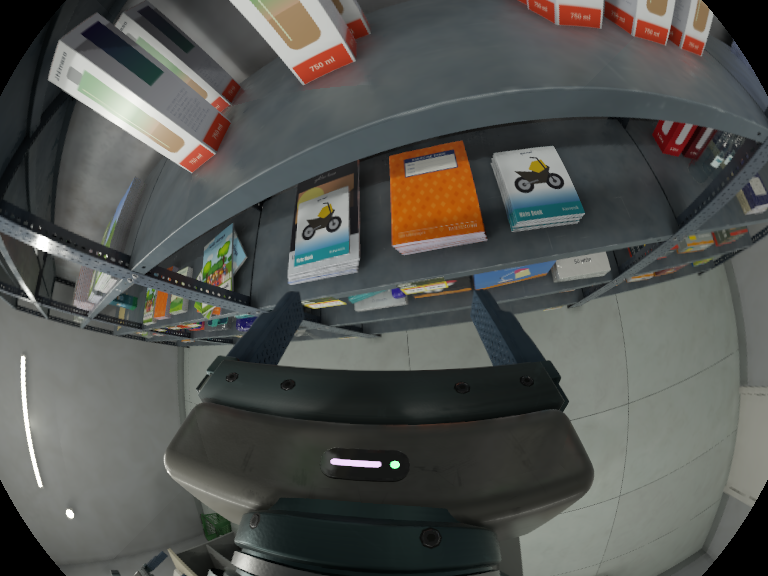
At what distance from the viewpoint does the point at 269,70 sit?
0.31 metres

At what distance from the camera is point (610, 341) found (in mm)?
1018

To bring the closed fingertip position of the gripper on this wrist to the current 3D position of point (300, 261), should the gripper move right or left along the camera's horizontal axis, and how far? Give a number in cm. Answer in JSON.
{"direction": "left", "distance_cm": 20.1}

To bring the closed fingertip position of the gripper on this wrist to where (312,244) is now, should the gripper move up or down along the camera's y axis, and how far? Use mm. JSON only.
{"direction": "up", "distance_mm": 114}

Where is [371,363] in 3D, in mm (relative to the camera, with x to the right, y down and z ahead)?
(-75, 452, 1502)

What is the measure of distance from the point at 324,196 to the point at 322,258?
0.18 metres

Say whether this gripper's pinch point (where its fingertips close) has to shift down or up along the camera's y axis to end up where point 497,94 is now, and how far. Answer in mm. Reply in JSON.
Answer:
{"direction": "up", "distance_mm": 146}

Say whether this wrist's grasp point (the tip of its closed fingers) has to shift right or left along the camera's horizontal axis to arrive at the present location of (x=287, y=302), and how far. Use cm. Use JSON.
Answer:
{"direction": "left", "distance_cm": 5.9}

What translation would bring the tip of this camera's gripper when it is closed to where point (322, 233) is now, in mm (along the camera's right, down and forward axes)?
(-147, -140, 430)

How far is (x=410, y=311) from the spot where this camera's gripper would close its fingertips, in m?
0.76

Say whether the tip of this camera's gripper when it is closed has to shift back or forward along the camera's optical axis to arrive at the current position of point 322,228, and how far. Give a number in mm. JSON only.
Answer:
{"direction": "forward", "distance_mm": 434}

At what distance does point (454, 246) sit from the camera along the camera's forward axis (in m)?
0.52

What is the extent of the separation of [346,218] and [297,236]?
144 millimetres

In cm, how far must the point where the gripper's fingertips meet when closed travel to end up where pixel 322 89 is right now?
23.0

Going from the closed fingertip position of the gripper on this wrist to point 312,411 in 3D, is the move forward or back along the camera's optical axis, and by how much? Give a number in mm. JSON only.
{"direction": "back", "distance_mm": 103}

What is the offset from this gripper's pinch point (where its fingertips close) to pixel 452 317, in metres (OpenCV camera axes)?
(0.337, 0.135, 1.077)

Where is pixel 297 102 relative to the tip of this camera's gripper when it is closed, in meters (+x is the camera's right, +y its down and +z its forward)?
(-0.094, -0.210, 0.054)

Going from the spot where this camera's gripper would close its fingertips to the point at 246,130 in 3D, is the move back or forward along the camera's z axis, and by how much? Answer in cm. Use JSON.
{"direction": "forward", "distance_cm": 8.3}

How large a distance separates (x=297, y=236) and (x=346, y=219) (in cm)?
14.4

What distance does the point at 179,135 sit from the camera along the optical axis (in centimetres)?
21.6
